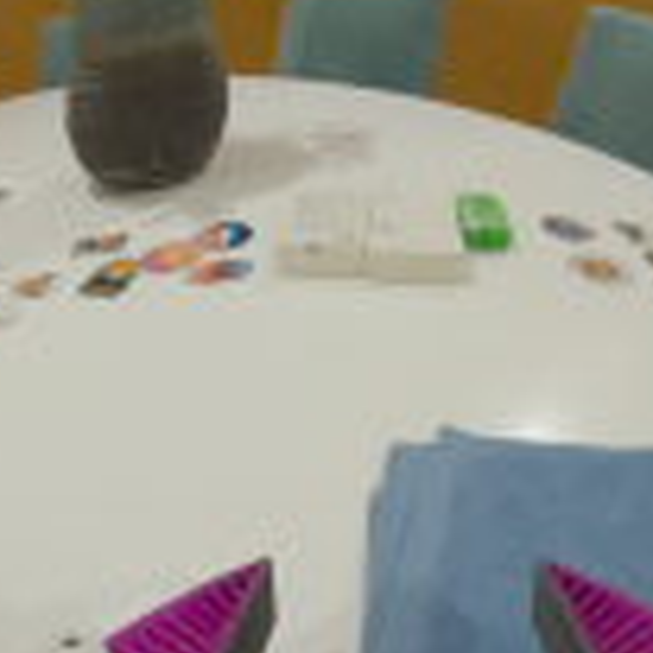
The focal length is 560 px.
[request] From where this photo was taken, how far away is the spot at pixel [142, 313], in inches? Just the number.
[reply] 16.5
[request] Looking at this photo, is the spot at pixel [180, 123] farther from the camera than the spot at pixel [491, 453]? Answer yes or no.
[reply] Yes.
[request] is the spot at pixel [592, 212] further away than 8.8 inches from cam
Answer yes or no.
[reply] Yes.
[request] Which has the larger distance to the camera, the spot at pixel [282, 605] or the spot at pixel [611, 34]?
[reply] spot at pixel [611, 34]
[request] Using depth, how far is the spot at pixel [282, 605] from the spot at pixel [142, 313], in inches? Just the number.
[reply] 10.4
